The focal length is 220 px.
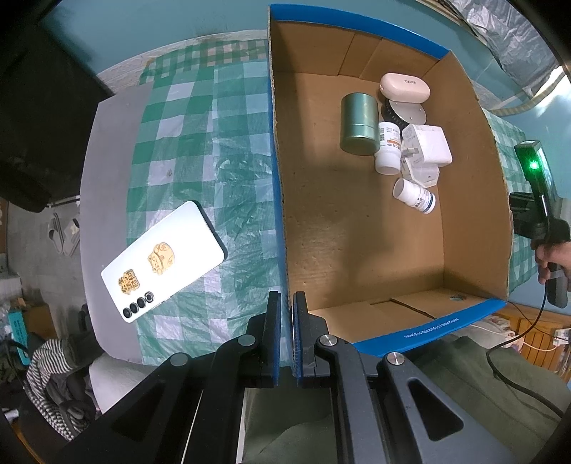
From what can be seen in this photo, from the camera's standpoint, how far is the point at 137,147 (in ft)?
0.699

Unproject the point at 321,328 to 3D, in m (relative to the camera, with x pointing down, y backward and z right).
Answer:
(0.039, -0.090, 0.016)

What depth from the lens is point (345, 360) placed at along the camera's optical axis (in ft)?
0.214

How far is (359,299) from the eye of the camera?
0.228 meters

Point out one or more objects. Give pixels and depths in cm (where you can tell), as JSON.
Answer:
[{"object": "green tin", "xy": [359, 123], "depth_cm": 18.8}, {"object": "white phone", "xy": [162, 262], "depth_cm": 21.0}, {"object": "pale case", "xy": [405, 87], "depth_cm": 18.1}, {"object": "white charger", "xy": [427, 150], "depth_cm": 18.6}, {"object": "green light", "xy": [534, 165]}, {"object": "box", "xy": [277, 178]}]

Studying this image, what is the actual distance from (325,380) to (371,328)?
0.394 feet

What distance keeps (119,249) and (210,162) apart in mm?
153

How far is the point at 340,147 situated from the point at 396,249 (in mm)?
133

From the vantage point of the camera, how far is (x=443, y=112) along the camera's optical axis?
0.622ft

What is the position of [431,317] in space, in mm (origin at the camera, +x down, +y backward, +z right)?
(72, -161, 138)

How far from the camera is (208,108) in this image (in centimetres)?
22.0

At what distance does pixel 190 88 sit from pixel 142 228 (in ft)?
0.625

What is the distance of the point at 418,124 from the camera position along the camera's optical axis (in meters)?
0.206

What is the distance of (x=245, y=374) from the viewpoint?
0.213 feet

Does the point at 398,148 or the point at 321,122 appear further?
the point at 321,122

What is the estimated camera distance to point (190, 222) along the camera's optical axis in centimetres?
21.4
